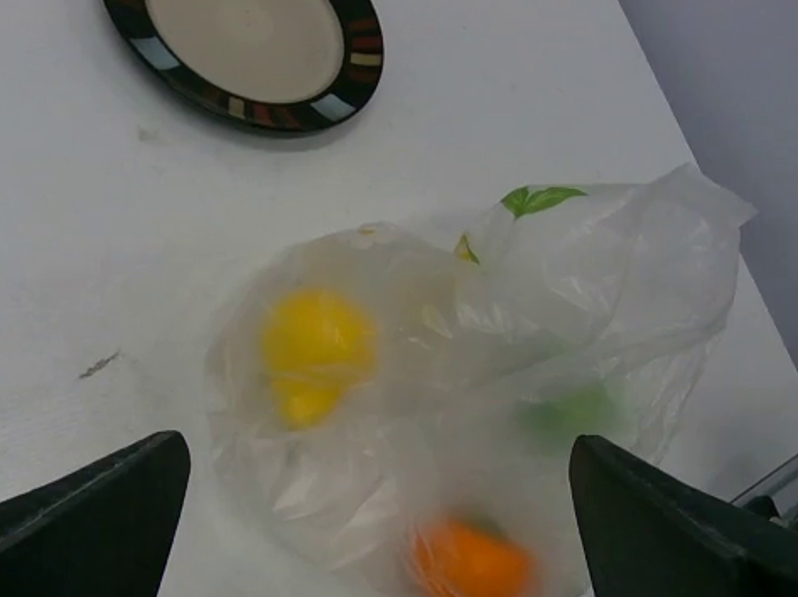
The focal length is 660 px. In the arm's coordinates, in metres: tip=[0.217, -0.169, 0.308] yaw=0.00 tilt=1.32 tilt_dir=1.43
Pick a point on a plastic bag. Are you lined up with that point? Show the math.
Plastic bag: at (407, 383)
Where the gripper would land, going straight down: (163, 571)
Offset right in the picture ≈ 0.149 m
Offset up in the picture ≈ 0.139 m
Picture right, in the arm's axes = (cos(yaw), sin(yaw)) = (cos(0.00), sin(0.00)) = (1.000, 0.000)
Picture up, in the arm's axes = (-sin(yaw), cos(yaw)) = (0.000, 1.000)
Move = offset right × picture right + offset up × picture up = 0.149 × (1.000, 0.000) + 0.139 × (0.000, 1.000) = (0.149, 0.139) m
New position = tip + move = (0.217, -0.169) + (0.149, 0.139) = (0.366, -0.030) m
Distance to move = √(0.149² + 0.139²) = 0.204 m
Lined up (within 0.02 m)? 0.204 ≥ 0.02, so no
